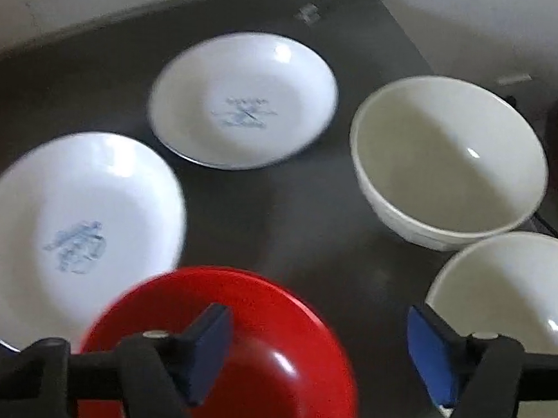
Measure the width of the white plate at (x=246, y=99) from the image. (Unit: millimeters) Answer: I'd put it at 179 millimeters.
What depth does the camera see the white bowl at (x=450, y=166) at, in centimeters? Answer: About 43.0 centimeters.
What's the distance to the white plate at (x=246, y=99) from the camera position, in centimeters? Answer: Looks like 46.7 centimeters.
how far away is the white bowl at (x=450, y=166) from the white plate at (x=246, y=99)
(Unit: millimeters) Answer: Close to 209 millimeters.
